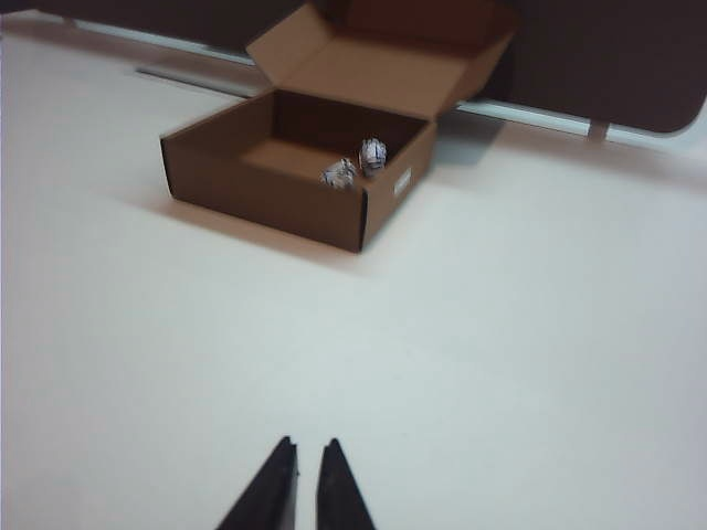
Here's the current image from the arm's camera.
### the depth at the paper box at (260, 192)? [centimeters] Roughly is fine.
44 centimeters

### the depth at point (567, 456)? [centimeters] Roughly is fine.
28 centimeters

### the depth at point (341, 18)? [centimeters] Roughly is fine.
70 centimeters

### the depth at point (111, 49)? [centimeters] Roughly is fine.
88 centimeters

### the depth at point (586, 171)? [centimeters] Roughly is fine.
58 centimeters

